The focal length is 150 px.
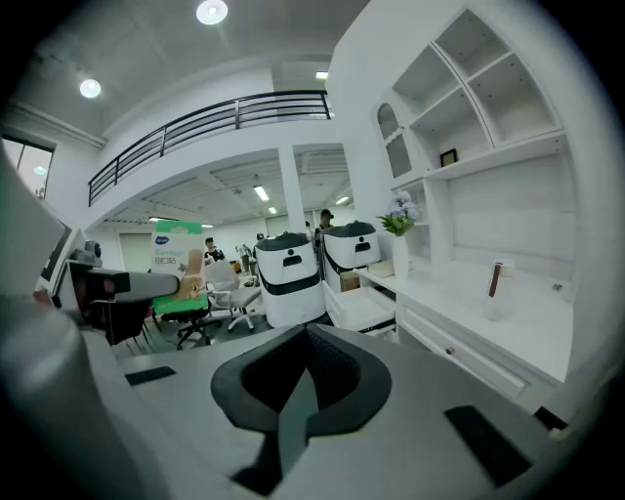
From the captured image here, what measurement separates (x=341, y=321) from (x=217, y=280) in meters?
1.952

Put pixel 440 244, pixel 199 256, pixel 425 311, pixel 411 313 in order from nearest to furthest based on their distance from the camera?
1. pixel 199 256
2. pixel 425 311
3. pixel 411 313
4. pixel 440 244

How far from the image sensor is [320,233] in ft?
5.327

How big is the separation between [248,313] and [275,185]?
3.266 meters

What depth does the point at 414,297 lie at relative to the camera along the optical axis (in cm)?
46.4

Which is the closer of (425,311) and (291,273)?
(425,311)

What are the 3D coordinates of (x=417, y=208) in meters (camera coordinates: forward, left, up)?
(0.519, -0.440, 0.173)

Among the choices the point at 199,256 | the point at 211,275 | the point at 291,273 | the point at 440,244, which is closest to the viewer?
the point at 199,256

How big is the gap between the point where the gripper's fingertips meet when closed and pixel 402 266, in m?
0.679

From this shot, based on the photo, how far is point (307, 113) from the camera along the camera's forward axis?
2018mm

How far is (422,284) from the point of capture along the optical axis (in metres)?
0.542

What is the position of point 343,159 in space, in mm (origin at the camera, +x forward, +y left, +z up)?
(2954, -729, 2030)

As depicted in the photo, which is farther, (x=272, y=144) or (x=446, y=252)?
(x=272, y=144)

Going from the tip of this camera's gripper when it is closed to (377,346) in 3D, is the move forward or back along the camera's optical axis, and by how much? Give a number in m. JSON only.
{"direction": "back", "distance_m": 0.035}

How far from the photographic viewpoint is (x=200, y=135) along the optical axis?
176.0 cm

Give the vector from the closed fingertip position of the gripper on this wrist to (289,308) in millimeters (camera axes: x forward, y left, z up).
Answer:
(1129, 177, -452)

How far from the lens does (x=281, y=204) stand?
14.020ft

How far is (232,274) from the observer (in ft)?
6.573

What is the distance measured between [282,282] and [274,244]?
332 mm

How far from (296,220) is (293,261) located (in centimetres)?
91.7

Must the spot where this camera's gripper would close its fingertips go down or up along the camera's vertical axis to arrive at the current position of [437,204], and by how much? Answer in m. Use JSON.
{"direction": "up", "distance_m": 0.320}

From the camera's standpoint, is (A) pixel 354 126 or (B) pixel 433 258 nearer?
(B) pixel 433 258

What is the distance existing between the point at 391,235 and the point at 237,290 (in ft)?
6.737

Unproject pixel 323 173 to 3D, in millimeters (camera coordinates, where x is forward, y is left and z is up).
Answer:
(3442, -328, 1934)

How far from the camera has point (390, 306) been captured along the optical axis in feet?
2.323

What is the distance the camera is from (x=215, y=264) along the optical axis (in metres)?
1.890

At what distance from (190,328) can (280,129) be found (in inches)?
121.69
